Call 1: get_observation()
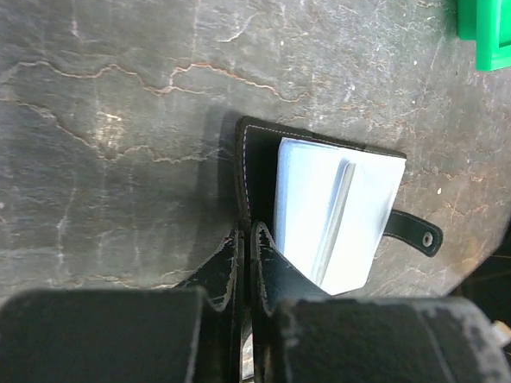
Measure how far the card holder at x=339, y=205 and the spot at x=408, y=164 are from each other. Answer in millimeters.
roughly 97mm
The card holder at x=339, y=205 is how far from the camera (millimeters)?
roughly 191mm
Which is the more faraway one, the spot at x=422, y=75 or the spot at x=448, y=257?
the spot at x=448, y=257
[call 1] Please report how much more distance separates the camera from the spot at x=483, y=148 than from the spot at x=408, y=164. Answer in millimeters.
roughly 91mm
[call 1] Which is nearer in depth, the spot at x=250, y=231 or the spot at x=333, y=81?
the spot at x=250, y=231
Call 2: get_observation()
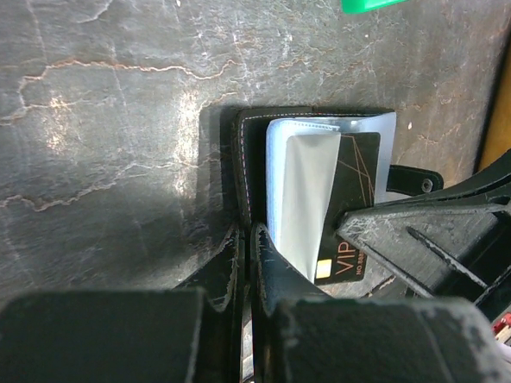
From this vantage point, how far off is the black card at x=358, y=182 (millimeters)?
roughly 185mm
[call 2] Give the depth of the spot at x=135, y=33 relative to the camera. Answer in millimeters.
roughly 98mm
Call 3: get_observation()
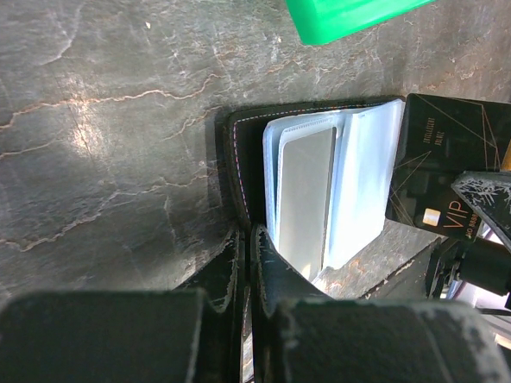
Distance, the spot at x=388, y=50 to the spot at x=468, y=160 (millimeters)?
roughly 80mm
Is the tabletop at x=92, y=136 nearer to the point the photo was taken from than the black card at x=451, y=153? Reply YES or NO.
YES
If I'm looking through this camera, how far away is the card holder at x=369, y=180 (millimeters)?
roughly 206mm
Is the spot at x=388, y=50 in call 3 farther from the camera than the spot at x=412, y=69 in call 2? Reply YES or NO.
NO
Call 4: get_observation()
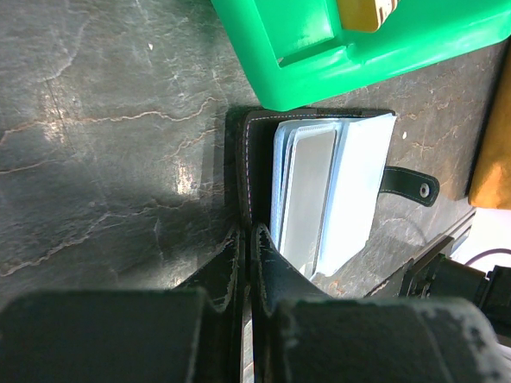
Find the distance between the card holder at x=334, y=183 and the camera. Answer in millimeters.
roughly 179mm
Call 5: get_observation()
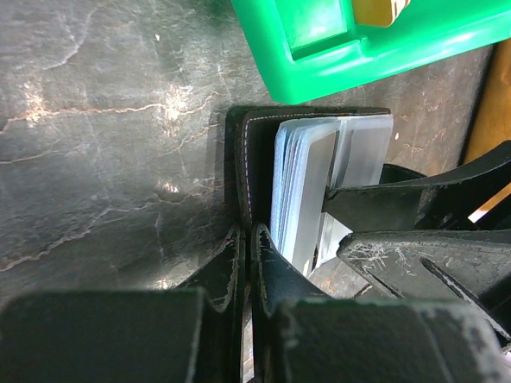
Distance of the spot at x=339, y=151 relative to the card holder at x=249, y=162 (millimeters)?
roughly 66mm
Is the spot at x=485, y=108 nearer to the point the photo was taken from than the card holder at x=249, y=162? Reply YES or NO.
NO
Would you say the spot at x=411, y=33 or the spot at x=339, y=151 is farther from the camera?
the spot at x=339, y=151
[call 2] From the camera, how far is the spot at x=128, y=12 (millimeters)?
roughly 95mm
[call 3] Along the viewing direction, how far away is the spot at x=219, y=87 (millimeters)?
roughly 126mm
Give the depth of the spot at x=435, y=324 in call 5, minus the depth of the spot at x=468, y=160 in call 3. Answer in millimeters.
-165mm
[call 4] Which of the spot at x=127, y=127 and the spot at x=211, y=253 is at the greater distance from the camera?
the spot at x=211, y=253
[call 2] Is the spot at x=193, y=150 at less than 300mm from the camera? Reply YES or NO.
YES
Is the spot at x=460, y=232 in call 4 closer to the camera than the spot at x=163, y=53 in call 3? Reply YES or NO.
NO
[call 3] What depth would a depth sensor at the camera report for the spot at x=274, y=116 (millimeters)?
roughly 143mm
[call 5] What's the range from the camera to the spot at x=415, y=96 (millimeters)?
roughly 285mm
